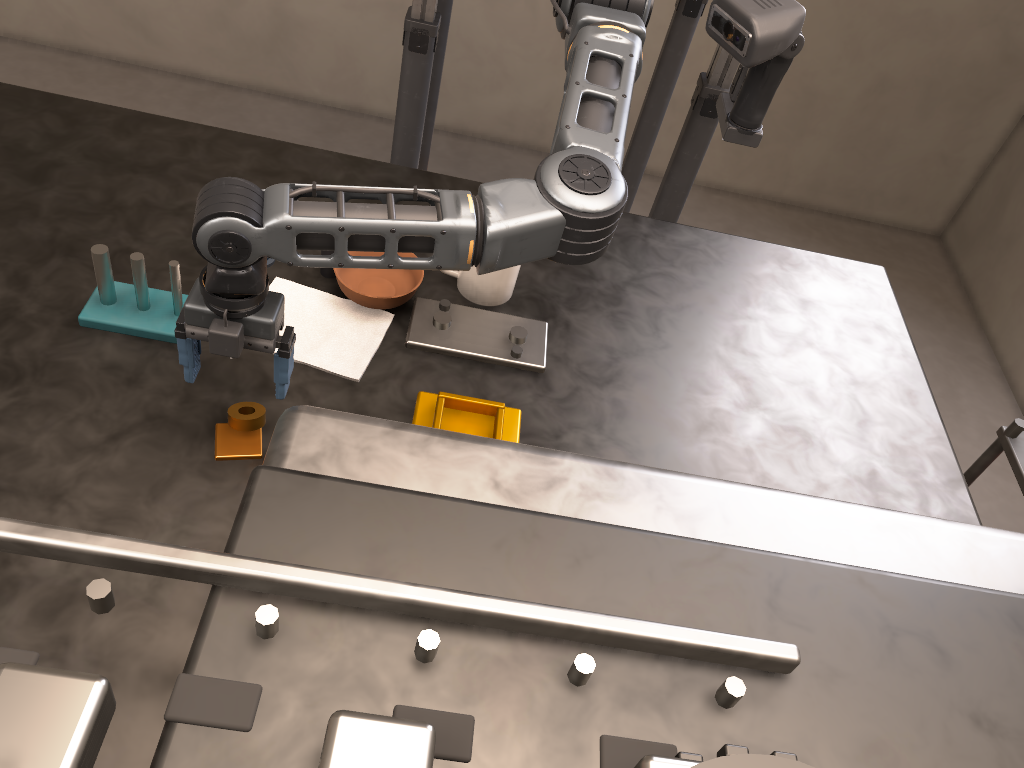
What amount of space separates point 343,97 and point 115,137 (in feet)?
5.63

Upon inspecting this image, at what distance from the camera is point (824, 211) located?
10.553ft

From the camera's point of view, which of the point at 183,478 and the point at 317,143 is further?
the point at 317,143

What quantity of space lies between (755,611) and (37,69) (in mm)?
2934

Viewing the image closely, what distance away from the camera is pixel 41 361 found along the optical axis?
3.498ft

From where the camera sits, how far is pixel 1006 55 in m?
2.76

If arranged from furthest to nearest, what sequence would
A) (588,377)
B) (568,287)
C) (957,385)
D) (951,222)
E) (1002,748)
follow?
(951,222) > (957,385) > (568,287) > (588,377) > (1002,748)

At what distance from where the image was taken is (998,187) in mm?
2961

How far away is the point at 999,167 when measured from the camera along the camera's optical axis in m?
2.98

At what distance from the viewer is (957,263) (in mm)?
3117

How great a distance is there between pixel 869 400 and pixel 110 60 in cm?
274.7

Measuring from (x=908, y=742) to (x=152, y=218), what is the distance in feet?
3.84

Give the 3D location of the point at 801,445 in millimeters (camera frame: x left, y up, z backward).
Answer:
(-410, -87, -1232)

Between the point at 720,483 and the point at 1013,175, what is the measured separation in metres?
2.49

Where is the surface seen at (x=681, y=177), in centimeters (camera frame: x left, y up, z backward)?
(-31.2, 38.0, -160.2)

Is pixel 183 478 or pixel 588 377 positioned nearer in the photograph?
pixel 183 478

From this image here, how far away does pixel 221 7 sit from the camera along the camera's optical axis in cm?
280.7

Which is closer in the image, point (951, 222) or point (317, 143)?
point (317, 143)

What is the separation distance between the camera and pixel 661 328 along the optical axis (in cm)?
134.6

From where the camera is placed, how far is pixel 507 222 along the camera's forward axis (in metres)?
0.88

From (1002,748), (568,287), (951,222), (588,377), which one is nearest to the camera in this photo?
(1002,748)

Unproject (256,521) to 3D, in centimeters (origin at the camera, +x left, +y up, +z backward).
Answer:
(24.4, -13.1, -83.2)

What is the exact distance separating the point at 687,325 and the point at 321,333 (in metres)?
0.56
